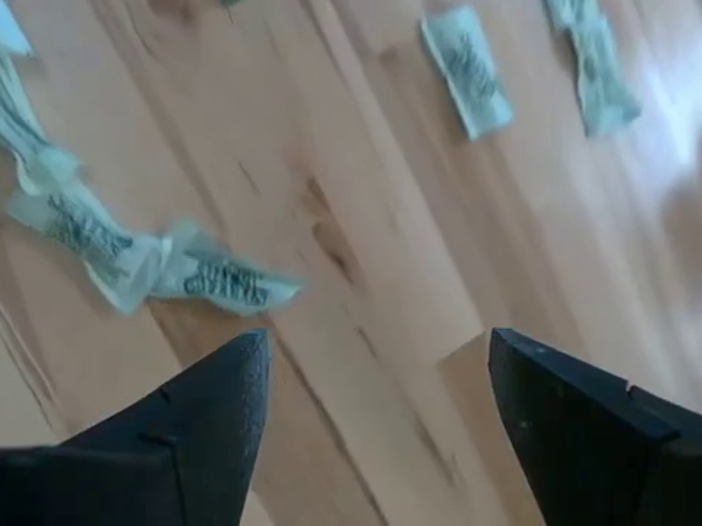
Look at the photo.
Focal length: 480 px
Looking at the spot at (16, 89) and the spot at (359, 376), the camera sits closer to the spot at (16, 89).
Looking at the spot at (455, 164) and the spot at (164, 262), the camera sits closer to the spot at (164, 262).
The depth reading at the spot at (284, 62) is 8.2 in.
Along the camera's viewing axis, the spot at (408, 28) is 8.9 in out.
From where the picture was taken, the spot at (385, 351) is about 8.7 in away.
